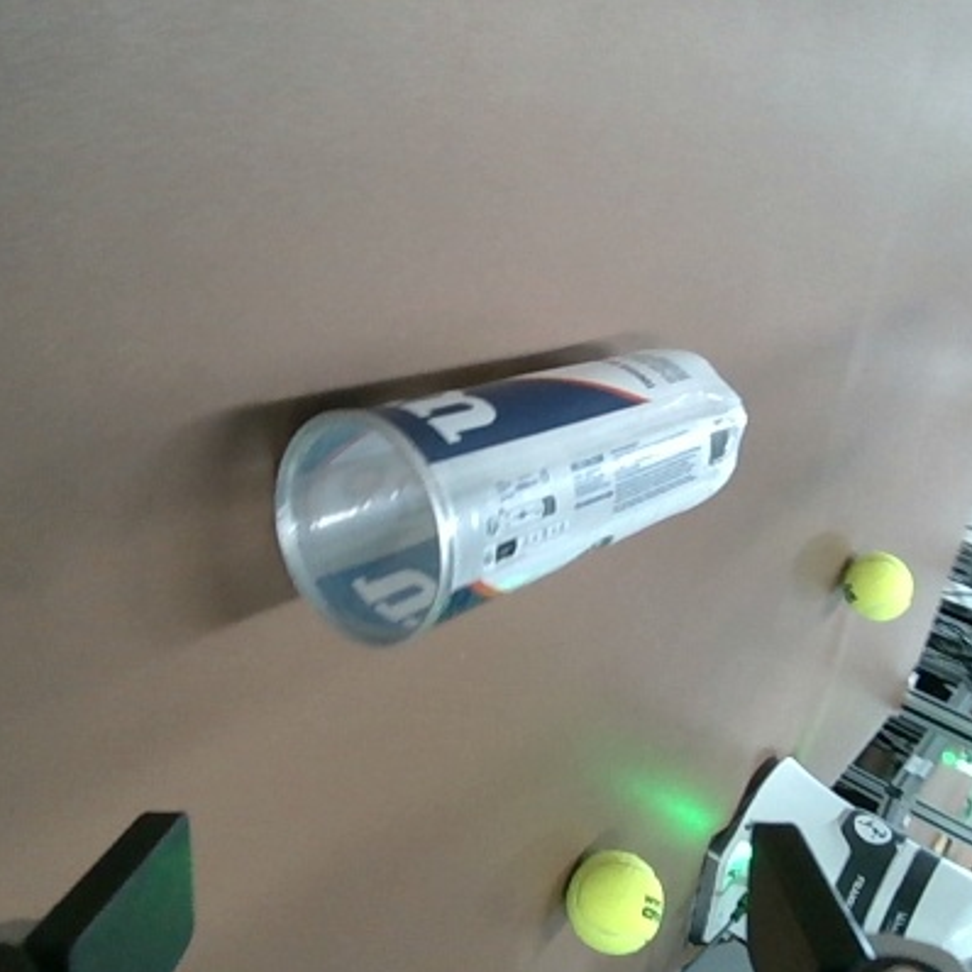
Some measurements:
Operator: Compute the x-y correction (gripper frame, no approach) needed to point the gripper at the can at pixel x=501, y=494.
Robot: 0.1 cm to the right / 5.7 cm up
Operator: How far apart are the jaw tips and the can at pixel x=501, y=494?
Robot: ~14.9 cm
